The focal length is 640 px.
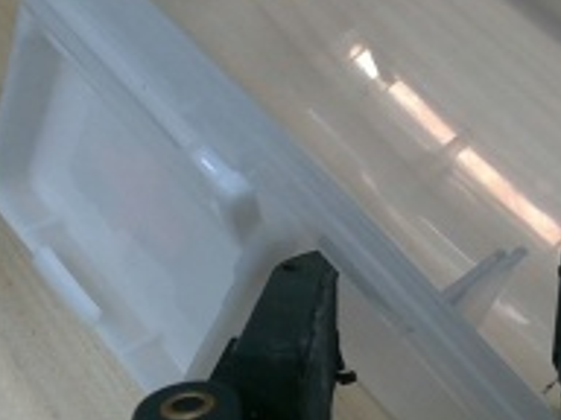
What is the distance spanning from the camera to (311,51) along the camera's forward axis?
0.226 metres

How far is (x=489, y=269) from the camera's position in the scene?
0.182 metres

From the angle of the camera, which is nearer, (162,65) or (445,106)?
(162,65)

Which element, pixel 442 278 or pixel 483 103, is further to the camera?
pixel 483 103

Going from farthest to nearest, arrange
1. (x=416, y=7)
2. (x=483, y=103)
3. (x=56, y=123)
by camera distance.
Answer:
1. (x=416, y=7)
2. (x=483, y=103)
3. (x=56, y=123)

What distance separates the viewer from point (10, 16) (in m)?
0.248

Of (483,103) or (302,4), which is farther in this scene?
(302,4)

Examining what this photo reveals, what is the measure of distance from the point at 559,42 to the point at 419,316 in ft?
0.375

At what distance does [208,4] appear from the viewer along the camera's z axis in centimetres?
24.0

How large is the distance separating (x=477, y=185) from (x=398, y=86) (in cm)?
4.5

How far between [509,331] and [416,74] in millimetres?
94

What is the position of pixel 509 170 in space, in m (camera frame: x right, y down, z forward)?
(0.073, -0.013, 0.195)

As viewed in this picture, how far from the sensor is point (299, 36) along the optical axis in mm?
229

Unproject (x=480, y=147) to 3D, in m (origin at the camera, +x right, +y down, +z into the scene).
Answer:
(0.065, -0.021, 0.201)

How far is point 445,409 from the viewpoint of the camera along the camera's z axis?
0.165m

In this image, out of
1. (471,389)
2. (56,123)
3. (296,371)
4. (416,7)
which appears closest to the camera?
(296,371)

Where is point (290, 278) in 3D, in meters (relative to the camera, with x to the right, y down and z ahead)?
(0.002, 0.010, 0.094)

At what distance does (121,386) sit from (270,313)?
11.2cm

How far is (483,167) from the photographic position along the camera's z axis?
7.77 inches

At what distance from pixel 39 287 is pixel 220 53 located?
0.096m

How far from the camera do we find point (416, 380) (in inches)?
6.68

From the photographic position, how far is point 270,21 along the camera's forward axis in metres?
0.233
